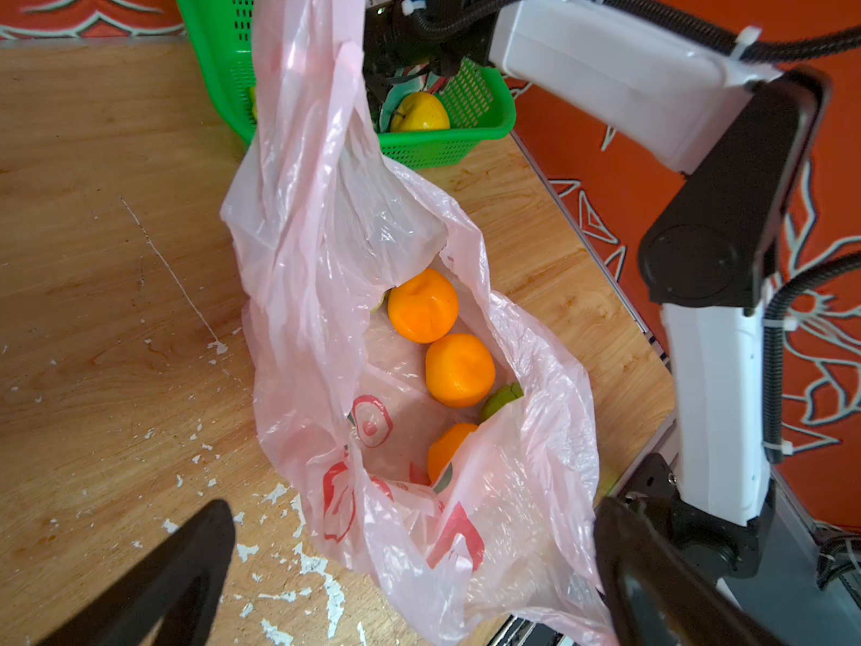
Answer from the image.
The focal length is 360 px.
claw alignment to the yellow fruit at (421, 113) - right by 2 cm, then up by 9 cm
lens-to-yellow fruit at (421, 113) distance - 44 cm
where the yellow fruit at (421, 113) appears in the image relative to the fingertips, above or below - above
